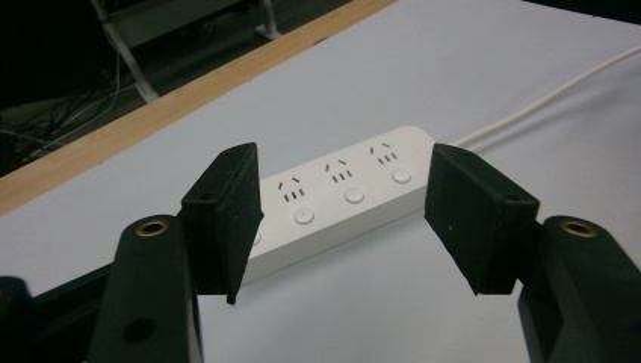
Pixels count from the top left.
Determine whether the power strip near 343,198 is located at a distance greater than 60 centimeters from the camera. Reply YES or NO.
NO
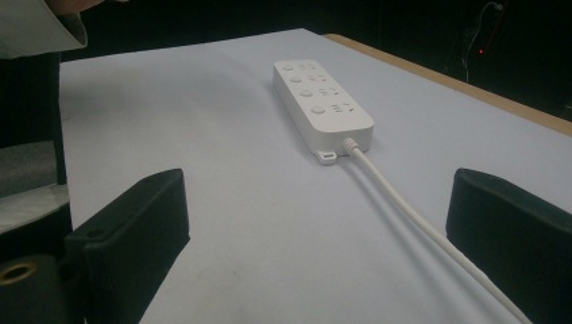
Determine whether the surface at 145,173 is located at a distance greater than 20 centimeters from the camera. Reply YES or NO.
YES
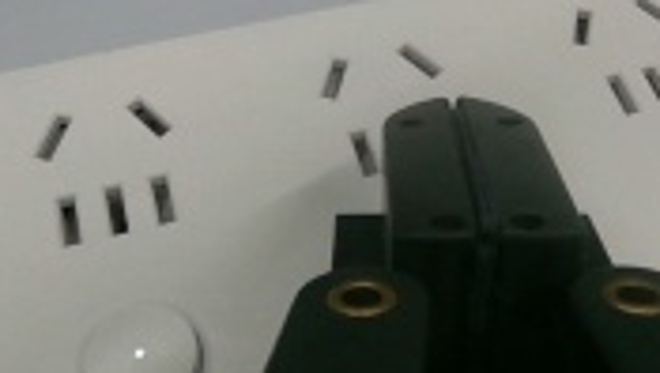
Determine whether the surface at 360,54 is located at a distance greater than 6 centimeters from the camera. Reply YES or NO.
YES
